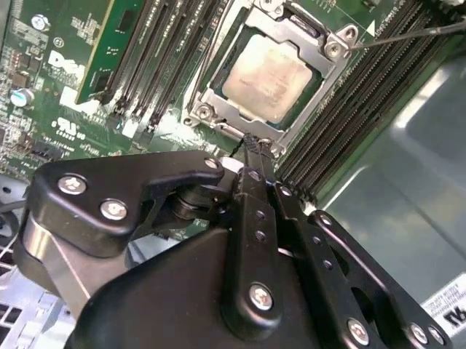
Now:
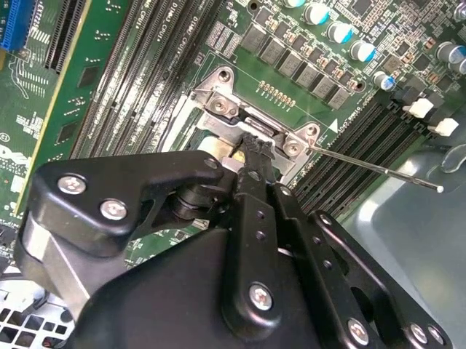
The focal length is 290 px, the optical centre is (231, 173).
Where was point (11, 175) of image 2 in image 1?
[61, 86]
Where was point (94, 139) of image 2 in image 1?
[146, 41]
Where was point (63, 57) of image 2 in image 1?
out of view
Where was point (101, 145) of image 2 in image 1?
[152, 49]
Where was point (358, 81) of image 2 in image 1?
out of view
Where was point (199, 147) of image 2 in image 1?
[245, 49]
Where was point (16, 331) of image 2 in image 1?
hidden
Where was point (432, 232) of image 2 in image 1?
out of view
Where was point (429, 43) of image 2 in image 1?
out of view
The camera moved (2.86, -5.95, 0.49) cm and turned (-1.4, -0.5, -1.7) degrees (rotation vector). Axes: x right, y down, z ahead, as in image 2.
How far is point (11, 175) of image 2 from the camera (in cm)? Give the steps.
Match in image 1: (61, 86)
Lens distortion: small
Without the rotation = (61, 86) rotated by (1.4, 0.5, 1.7) degrees = (66, 74)
Shift in y = 74 - 175 = -101 px
Pixels from centre = 74 - 173 = -99 px
Depth = (focal length * move down - pixels from centre * move ahead) / shift = (290 * (-5.95) - (-99) * 0.49) / (-101) = (-1725.5 - (-48.51)) / (-101) = -1676.99 / (-101) = 16.6 cm
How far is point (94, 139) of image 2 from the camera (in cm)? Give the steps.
Match in image 1: (146, 41)
Lens distortion: small
Without the rotation = (146, 41) rotated by (1.4, 0.5, 1.7) degrees = (152, 30)
Shift in y = 30 - 139 = -109 px
Pixels from centre = 30 - 173 = -143 px
Depth = (focal length * move down - pixels from centre * move ahead) / shift = (290 * (-5.95) - (-143) * 0.49) / (-109) = (-1725.5 - (-70.07)) / (-109) = -1655.43 / (-109) = 15.2 cm
